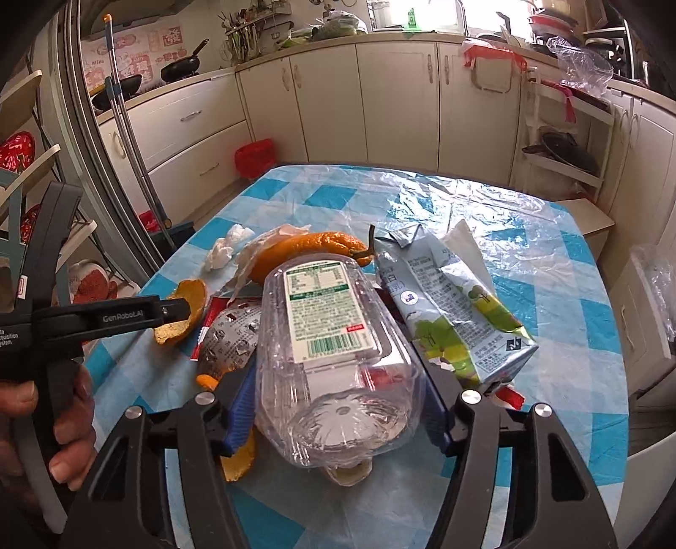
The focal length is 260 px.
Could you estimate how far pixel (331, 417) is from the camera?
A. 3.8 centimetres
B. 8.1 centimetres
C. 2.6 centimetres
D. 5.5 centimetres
B

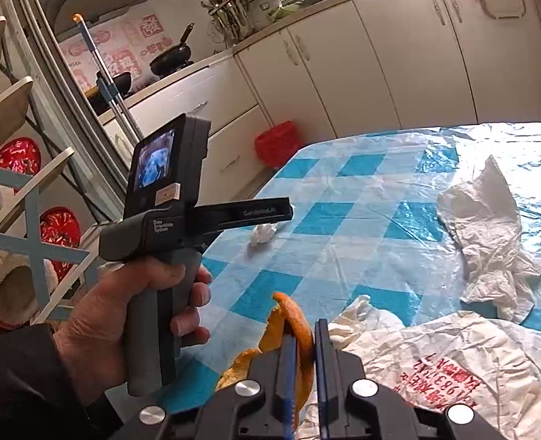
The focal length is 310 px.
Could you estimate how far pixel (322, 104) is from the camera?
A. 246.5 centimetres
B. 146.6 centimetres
B

